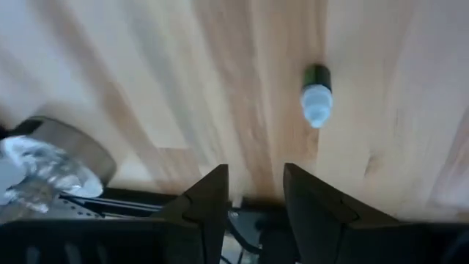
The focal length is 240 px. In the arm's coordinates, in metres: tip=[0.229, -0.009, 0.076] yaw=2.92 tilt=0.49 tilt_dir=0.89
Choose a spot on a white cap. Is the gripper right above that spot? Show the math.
White cap: pixel (316, 97)
Spot straight below the gripper: (279, 72)
Gap right in the image ≈ 0.026 m
Gap up in the image ≈ 0.003 m
Image right, in the arm's axes = (cos(yaw), sin(yaw)) = (cos(2.92), sin(2.92)) = (-0.976, 0.220)
Image up, in the arm's axes = (-sin(yaw), cos(yaw)) = (-0.220, -0.976)
Move = gap right · image right + gap up · image up = 0.026 · (-0.976, 0.220) + 0.003 · (-0.220, -0.976) = (-0.026, 0.003) m
Goal = tip + move = (0.229, -0.009) + (-0.026, 0.003) = (0.203, -0.006) m
Distance to move = √((-0.026)² + 0.003²) = 0.026 m
Lined up (within 0.02 m)? 0.026 ≥ 0.02, so no
